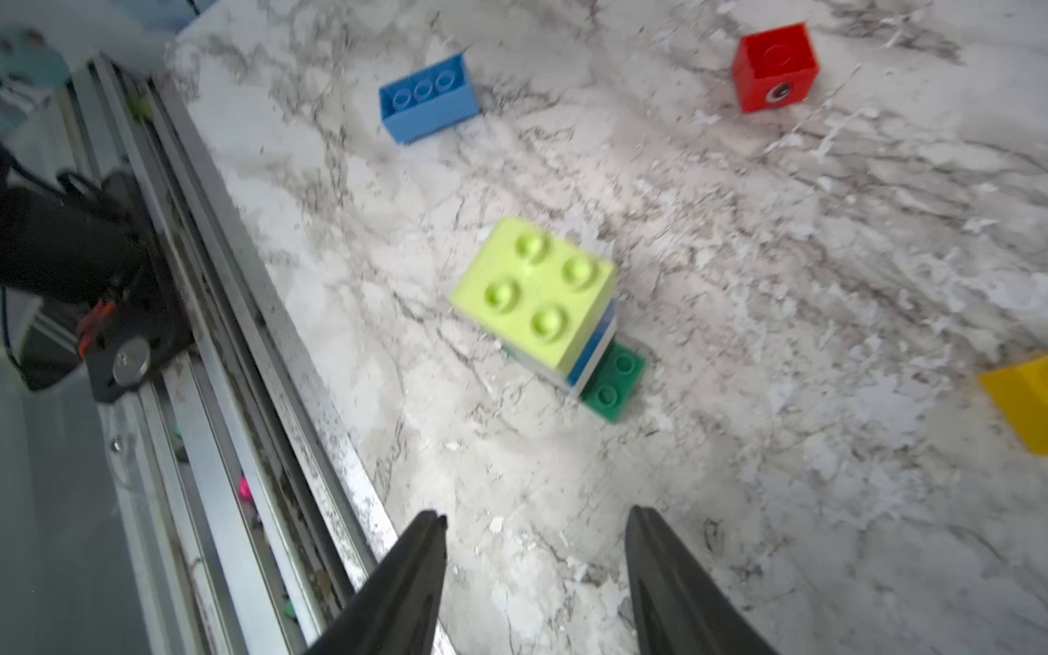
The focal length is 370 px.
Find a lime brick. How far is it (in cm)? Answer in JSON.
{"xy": [536, 290], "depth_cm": 10.6}
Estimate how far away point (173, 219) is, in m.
0.301
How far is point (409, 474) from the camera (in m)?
0.198
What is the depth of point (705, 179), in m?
0.207
